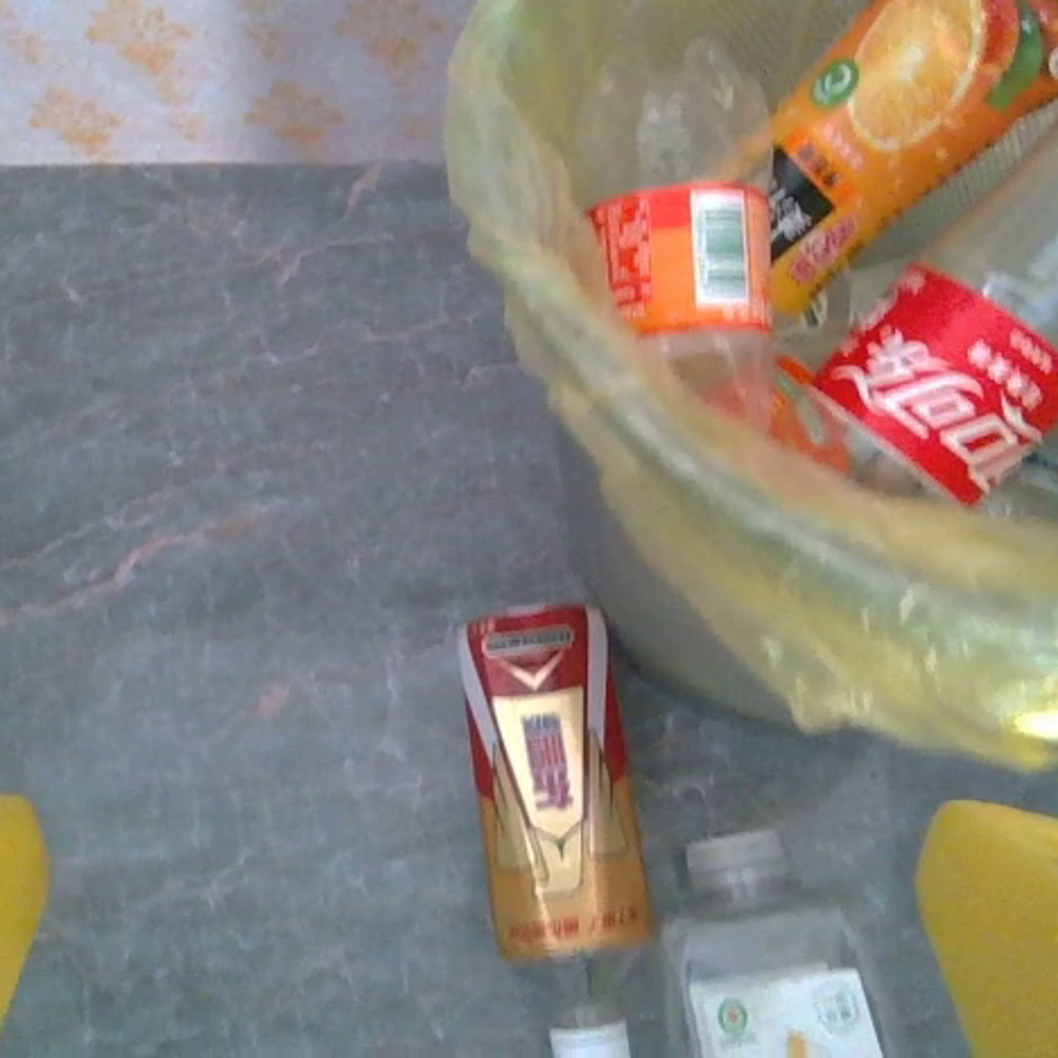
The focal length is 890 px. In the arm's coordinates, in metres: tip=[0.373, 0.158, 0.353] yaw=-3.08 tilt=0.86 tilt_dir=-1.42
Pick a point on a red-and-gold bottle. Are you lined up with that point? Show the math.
Red-and-gold bottle: pixel (550, 774)
Spot straight below the gripper: (560, 874)
Gap right in the picture ≈ -0.003 m
Gap up in the picture ≈ 0.037 m
Picture right, in the arm's axes = (cos(yaw), sin(yaw)) = (cos(-3.08), sin(-3.08)) = (-0.998, -0.062)
Picture up, in the arm's axes = (-sin(yaw), cos(yaw)) = (0.062, -0.998)
Move = gap right × picture right + gap up × picture up = -0.003 × (-0.998, -0.062) + 0.037 × (0.062, -0.998) = (0.005, -0.037) m
Goal = tip + move = (0.373, 0.158) + (0.005, -0.037) = (0.378, 0.121) m
Distance to move = √(0.005² + (-0.037)²) = 0.037 m
Lined up (within 0.02 m)? 0.037 ≥ 0.02, so no
